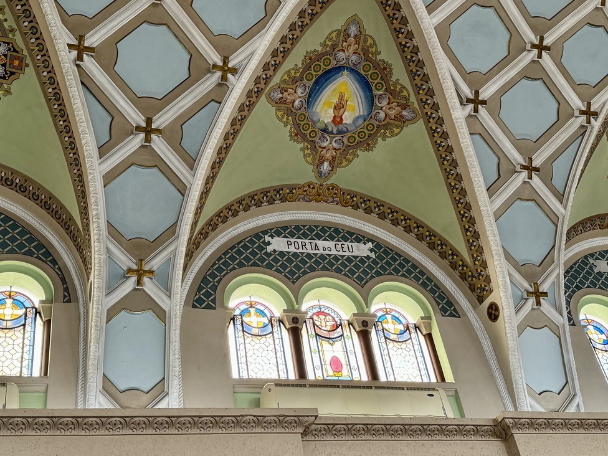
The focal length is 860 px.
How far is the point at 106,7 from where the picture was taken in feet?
30.1

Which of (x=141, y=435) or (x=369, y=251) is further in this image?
(x=369, y=251)

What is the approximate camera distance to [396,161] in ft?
36.4

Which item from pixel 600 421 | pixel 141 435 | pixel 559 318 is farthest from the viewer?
pixel 559 318

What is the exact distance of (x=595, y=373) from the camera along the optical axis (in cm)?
1039

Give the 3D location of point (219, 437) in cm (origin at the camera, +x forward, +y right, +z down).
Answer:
(760, -74, 182)

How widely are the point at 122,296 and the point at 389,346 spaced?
3.18 metres

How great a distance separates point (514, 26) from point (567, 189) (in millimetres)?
2251

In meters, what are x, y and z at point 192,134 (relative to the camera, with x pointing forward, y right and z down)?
(9.84, -1.28, -1.08)

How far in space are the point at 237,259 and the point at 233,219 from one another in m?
0.56

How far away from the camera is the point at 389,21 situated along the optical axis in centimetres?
1012

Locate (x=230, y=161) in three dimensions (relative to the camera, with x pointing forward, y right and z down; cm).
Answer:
(1034, -88, -80)

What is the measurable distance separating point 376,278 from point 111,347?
356cm

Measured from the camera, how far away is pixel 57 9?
9.00 m

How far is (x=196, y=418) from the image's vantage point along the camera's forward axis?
7602mm

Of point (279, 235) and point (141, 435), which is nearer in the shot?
point (141, 435)

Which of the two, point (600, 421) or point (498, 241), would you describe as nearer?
point (600, 421)

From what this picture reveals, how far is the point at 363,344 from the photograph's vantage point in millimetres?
10068

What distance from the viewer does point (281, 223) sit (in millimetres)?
11065

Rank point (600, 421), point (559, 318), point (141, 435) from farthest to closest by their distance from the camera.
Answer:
point (559, 318) → point (600, 421) → point (141, 435)

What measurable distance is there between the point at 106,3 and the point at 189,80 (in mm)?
1234

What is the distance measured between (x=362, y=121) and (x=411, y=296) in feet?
7.53

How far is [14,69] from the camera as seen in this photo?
30.6ft
